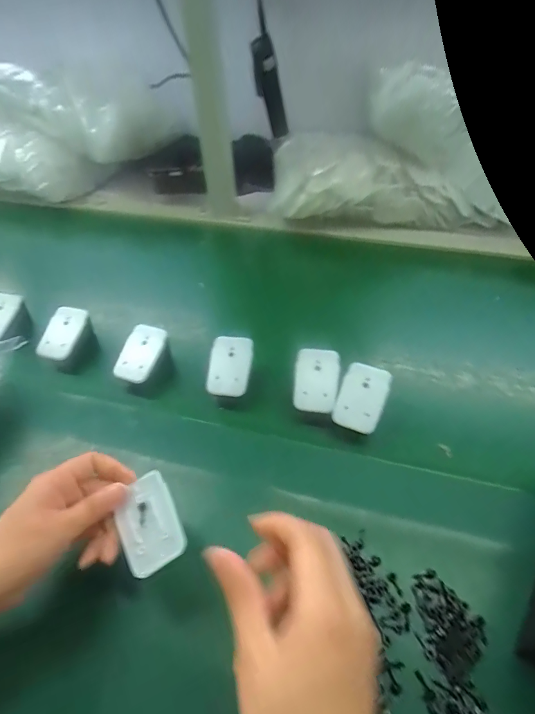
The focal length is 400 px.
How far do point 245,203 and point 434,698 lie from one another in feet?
2.23

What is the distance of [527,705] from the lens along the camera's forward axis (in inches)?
10.39

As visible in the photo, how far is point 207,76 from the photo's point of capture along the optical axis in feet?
1.75

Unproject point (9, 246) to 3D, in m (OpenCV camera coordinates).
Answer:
(-0.503, -0.217, 0.787)

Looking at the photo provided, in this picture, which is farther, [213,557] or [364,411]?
[364,411]

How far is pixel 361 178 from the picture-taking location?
0.58m

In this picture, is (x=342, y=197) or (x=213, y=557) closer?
(x=213, y=557)

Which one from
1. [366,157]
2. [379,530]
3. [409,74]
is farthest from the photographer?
[366,157]

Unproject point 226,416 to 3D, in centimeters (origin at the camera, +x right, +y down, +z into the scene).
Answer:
(-4.4, 6.4, 43.2)

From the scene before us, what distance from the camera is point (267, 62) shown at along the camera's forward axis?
1.980 ft

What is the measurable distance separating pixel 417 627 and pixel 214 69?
650 mm

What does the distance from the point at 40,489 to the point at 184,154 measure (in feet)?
2.15

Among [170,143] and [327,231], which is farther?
[170,143]

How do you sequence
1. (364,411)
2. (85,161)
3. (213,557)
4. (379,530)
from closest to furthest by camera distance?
(213,557)
(379,530)
(364,411)
(85,161)

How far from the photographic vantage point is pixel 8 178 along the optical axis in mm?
677

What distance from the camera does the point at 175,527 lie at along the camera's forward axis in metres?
0.29

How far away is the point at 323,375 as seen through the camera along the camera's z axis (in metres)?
0.42

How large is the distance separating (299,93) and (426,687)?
31.31 inches

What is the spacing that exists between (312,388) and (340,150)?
1.269 feet

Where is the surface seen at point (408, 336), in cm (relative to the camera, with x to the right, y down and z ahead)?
(26.5, -3.8, 75.9)

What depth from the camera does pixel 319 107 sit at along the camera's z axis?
73.2 centimetres

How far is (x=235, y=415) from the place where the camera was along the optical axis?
1.418 feet

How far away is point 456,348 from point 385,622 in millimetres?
551
